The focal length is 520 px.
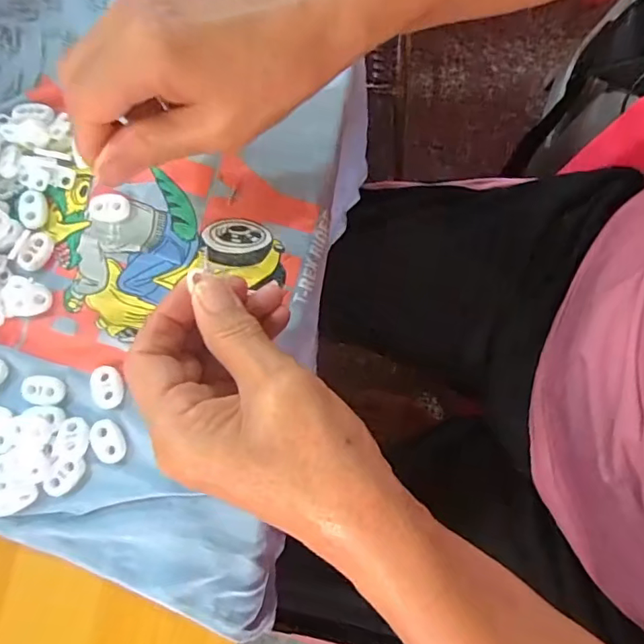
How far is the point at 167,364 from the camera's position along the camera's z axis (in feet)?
0.694

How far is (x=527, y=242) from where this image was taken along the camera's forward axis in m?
0.407

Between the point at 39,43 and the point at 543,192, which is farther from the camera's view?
the point at 543,192

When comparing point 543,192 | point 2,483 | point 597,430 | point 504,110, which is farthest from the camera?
point 504,110

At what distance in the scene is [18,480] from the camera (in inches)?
10.30

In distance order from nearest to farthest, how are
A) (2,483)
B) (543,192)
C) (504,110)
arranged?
(2,483), (543,192), (504,110)

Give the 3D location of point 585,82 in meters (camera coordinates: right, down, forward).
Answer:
(0.311, -0.283, 0.617)

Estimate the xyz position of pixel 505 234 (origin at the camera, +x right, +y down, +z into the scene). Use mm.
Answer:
(145, -69, 414)

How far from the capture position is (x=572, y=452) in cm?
32.7

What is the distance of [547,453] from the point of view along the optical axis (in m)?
0.351

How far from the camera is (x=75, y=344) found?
0.283 meters

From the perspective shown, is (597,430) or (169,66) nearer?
(169,66)

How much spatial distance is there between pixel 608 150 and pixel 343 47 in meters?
0.283

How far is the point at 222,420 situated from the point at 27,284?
0.163m

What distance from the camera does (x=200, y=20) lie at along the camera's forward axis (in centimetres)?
21.2

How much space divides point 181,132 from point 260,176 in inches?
2.78

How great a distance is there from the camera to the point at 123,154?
24.1 centimetres

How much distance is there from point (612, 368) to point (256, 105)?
24.3 centimetres

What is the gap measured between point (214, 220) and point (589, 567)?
12.38 inches

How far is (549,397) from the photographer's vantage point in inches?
13.87

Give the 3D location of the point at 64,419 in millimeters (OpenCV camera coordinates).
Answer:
(-135, 51, 276)

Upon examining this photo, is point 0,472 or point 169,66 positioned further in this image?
point 0,472

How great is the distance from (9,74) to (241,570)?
1.042 ft
